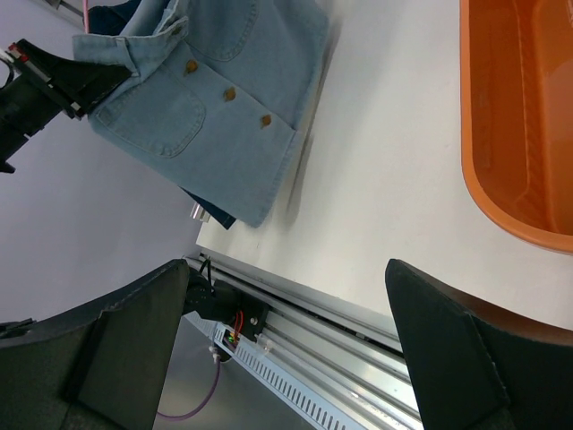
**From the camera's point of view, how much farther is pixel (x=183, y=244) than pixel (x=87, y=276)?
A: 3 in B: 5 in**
B

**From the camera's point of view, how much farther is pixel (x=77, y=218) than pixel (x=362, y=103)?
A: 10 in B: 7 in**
B

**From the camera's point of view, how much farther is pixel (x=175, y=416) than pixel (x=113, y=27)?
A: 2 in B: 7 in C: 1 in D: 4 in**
B

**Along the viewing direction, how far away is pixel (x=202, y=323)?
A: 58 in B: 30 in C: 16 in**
B

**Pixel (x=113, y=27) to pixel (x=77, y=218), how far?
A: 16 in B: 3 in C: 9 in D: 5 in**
A

